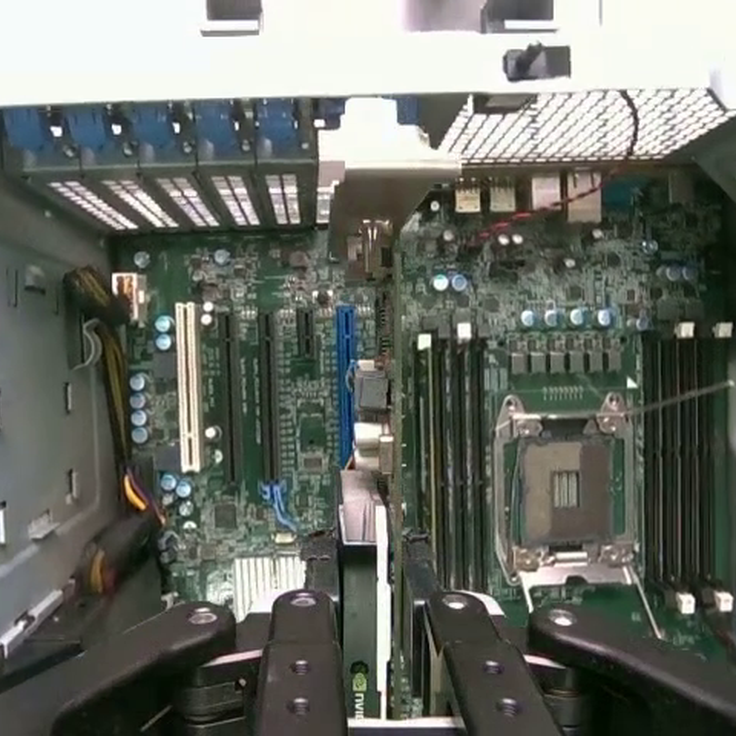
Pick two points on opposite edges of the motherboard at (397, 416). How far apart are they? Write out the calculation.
Real size ≈ 31.6 cm
Endpoints: (131, 416), (722, 416)
Apparent size = 722 − 131 = 591 px
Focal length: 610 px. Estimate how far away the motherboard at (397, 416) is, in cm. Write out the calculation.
Depth = focal length × real size ÷ apparent size = 610 × 31.6 ÷ 591 = 32.6 cm
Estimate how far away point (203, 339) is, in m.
0.315
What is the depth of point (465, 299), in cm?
31.9
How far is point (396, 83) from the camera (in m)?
0.168
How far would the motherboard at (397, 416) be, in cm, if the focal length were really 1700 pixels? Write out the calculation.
Depth = focal length × real size ÷ apparent size = 1700 × 31.6 ÷ 591 = 90.9 cm
